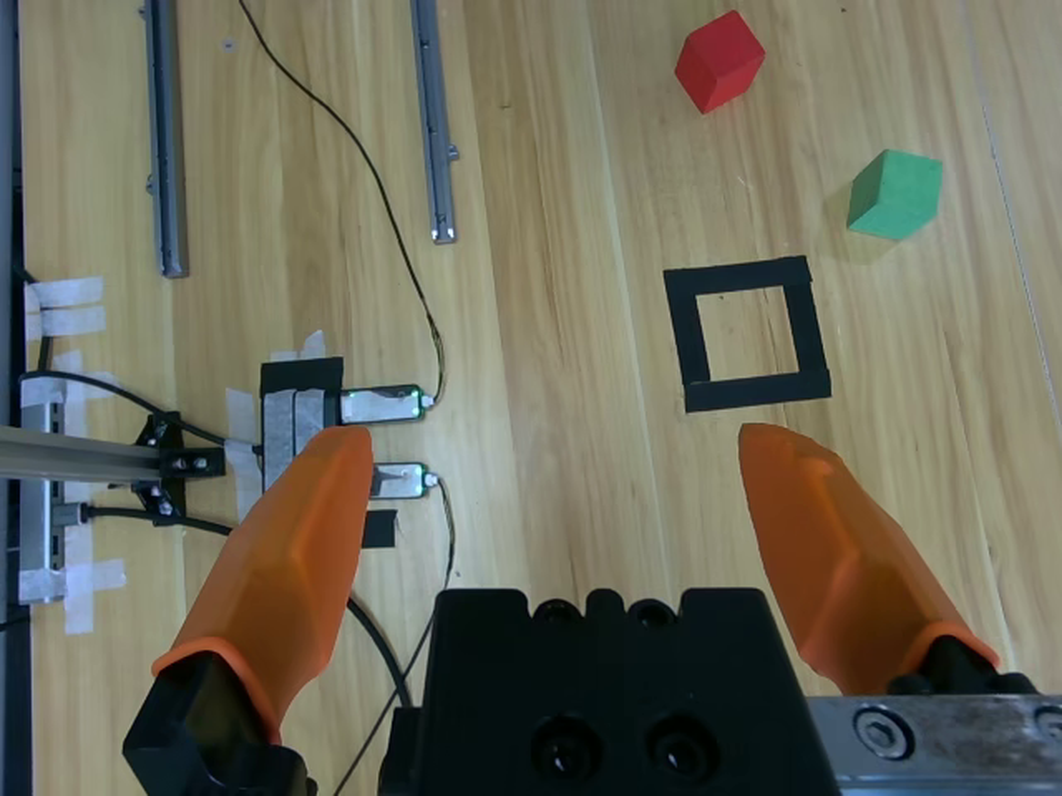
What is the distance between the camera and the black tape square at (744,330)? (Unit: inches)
Approximately 17.7 inches
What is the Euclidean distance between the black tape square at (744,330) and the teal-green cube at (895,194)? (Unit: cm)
Approximately 12.8 centimetres
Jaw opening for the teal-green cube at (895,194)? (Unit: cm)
Approximately 5.6 centimetres
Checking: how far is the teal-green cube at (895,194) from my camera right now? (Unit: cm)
Approximately 42.2 centimetres
